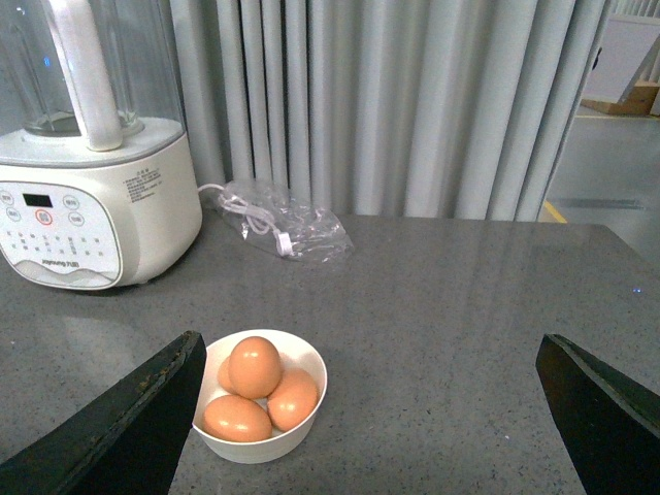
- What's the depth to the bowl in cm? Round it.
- 38 centimetres
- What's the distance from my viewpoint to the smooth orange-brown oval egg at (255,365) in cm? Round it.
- 32 centimetres
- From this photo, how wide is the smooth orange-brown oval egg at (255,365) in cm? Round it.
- 4 centimetres
